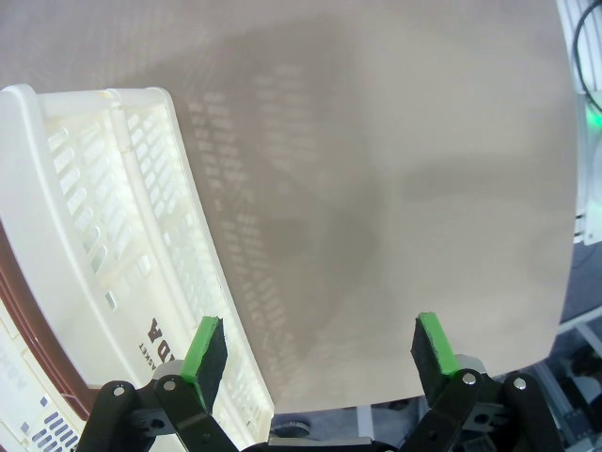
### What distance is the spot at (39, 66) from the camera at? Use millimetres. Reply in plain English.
It's roughly 247 millimeters from the lens.

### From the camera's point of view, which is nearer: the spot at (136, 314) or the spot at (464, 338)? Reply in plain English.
The spot at (136, 314) is closest.

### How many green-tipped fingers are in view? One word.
Two

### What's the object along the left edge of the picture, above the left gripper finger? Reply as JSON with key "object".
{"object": "cream-white plastic basket"}

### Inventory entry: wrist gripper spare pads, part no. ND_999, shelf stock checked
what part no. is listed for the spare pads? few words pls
ND_999

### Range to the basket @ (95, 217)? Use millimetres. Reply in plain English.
155 millimeters, roughly.

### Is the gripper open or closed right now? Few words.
Open, fingers wide apart

